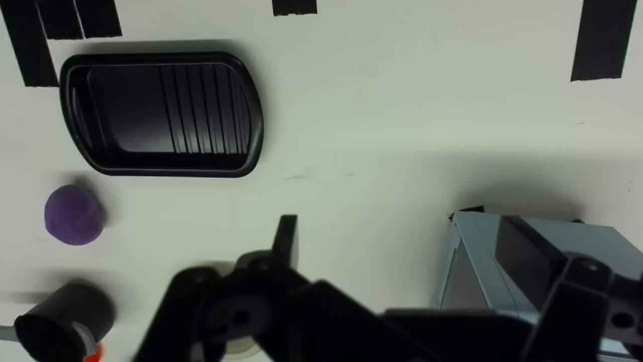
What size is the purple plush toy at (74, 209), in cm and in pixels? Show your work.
Physical size: about 8.4 cm
Edges: (74, 185), (74, 245)
Size in the image = 245 - 185 = 60 px
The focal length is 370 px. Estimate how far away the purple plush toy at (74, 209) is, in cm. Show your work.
Depth = focal length * physical size / size in the image = 370 * 8.4 / 60 = 51.8 cm
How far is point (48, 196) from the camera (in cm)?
54.7
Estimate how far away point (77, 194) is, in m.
0.510
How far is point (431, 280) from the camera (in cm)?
53.6
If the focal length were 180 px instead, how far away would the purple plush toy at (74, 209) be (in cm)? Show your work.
Depth = focal length * physical size / size in the image = 180 * 8.4 / 60 = 25.2 cm
